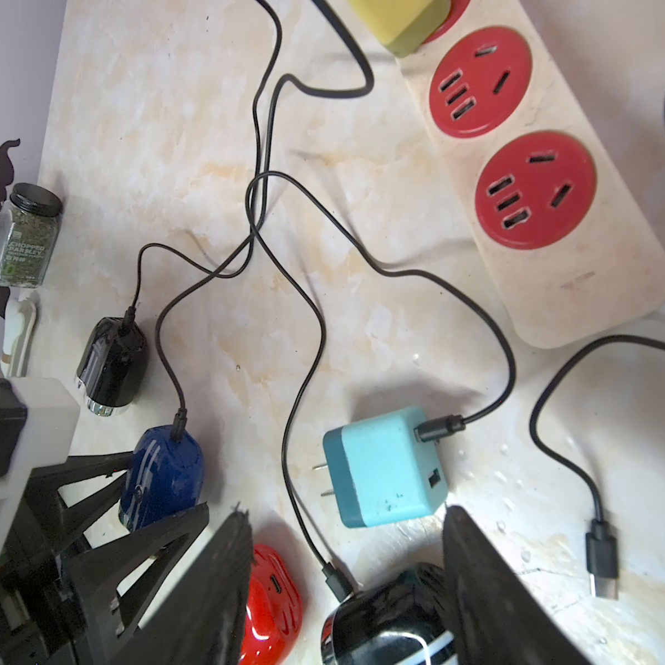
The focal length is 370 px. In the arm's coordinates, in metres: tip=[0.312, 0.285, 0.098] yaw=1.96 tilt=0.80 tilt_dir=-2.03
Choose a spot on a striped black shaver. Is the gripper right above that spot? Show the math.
Striped black shaver: at (382, 634)
Where the gripper would land: (459, 461)
Gap right in the picture ~ -0.024 m
Gap up in the picture ~ -0.061 m
Picture right, in the arm's axes = (cos(yaw), sin(yaw)) = (cos(1.96), sin(1.96)) = (-0.379, 0.925)
Picture up, in the arm's axes = (-sin(yaw), cos(yaw)) = (-0.925, -0.379)
Move = gap right * picture right + gap up * picture up = -0.024 * (-0.379, 0.925) + (-0.061) * (-0.925, -0.379) = (0.066, 0.001) m
New position = tip + move = (0.312, 0.285) + (0.066, 0.001) = (0.378, 0.286) m
Distance to move = sqrt(0.066**2 + 0.001**2) = 0.066 m
Lined up (within 0.02 m)? 0.066 >= 0.02, so no
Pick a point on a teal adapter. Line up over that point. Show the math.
Teal adapter: at (386, 466)
Where the gripper would land: (459, 461)
Gap right in the picture ~ -0.023 m
Gap up in the picture ~ 0.000 m
Picture right, in the arm's axes = (cos(yaw), sin(yaw)) = (cos(1.96), sin(1.96)) = (-0.379, 0.925)
Picture up, in the arm's axes = (-sin(yaw), cos(yaw)) = (-0.925, -0.379)
Move = gap right * picture right + gap up * picture up = -0.023 * (-0.379, 0.925) + 0.000 * (-0.925, -0.379) = (0.009, -0.021) m
New position = tip + move = (0.312, 0.285) + (0.009, -0.021) = (0.321, 0.264) m
Distance to move = sqrt(0.009**2 + (-0.021)**2) = 0.023 m
Already lined up (within 0.02 m)? 0.023 >= 0.02, so no
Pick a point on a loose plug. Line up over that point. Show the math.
Loose plug: at (599, 553)
Where the gripper would land: (459, 461)
Gap right in the picture ~ 0.051 m
Gap up in the picture ~ -0.022 m
Picture right, in the arm's axes = (cos(yaw), sin(yaw)) = (cos(1.96), sin(1.96)) = (-0.379, 0.925)
Picture up, in the arm's axes = (-sin(yaw), cos(yaw)) = (-0.925, -0.379)
Move = gap right * picture right + gap up * picture up = 0.051 * (-0.379, 0.925) + (-0.022) * (-0.925, -0.379) = (0.001, 0.056) m
New position = tip + move = (0.312, 0.285) + (0.001, 0.056) = (0.313, 0.341) m
Distance to move = sqrt(0.001**2 + 0.056**2) = 0.056 m
Already lined up (within 0.02 m)? 0.056 >= 0.02, so no
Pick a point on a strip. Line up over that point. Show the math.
Strip: at (577, 276)
Where the gripper would land: (459, 461)
Gap right in the picture ~ 0.050 m
Gap up in the picture ~ 0.067 m
Picture right, in the arm's axes = (cos(yaw), sin(yaw)) = (cos(1.96), sin(1.96)) = (-0.379, 0.925)
Picture up, in the arm's axes = (-sin(yaw), cos(yaw)) = (-0.925, -0.379)
Move = gap right * picture right + gap up * picture up = 0.050 * (-0.379, 0.925) + 0.067 * (-0.925, -0.379) = (-0.081, 0.021) m
New position = tip + move = (0.312, 0.285) + (-0.081, 0.021) = (0.231, 0.306) m
Distance to move = sqrt((-0.081)**2 + 0.021**2) = 0.084 m
Already lined up (within 0.02 m)? 0.084 >= 0.02, so no
